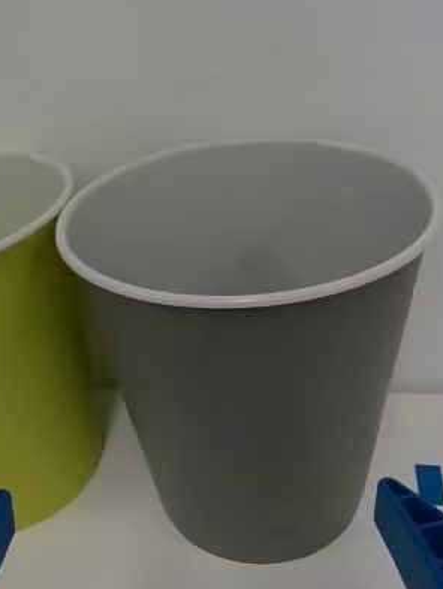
1. Ranking the spot at [154, 523] and the spot at [177, 477] by distance from the camera, which comes out farther?
spot at [154, 523]
2. I want to know how far the spot at [211, 163] is from the camera. Report lengths in inches. Digits only.
16.1
3. The spot at [177, 477] and the spot at [154, 523]: distance? Report lengths in inches. Digits only.
3.4
4. What's the z-distance of the spot at [238, 17] from the camera? Report lengths in inches. Digits only.
14.9
5. What's the distance to the spot at [177, 576] from the camera position? Report lengths in inches. Digits only.
15.0
6. Camera-to-spot at [145, 540] range? Report lengths in inches. Digits only.
16.0
7. Quick one: depth of the spot at [231, 154]? Report lengths in inches. Digits only.
16.0
8. The spot at [177, 576] to the spot at [231, 154], how far? Report lengths in inches. Digits only.
11.3
